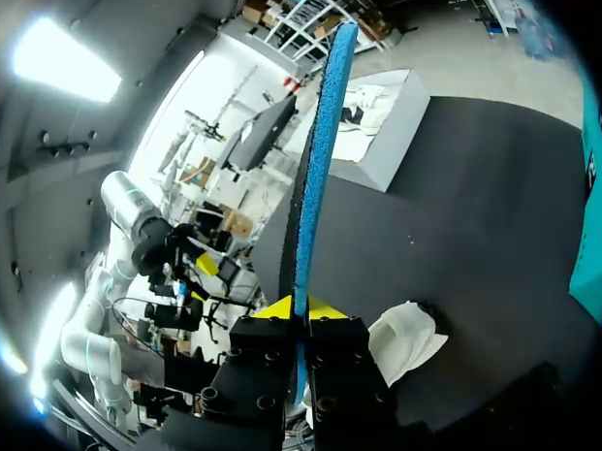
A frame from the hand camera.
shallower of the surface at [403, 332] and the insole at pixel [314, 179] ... The insole at pixel [314, 179]
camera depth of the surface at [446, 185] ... 285 mm
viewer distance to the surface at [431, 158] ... 323 mm
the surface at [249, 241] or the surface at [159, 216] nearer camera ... The surface at [159, 216]
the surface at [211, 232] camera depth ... 4047 mm
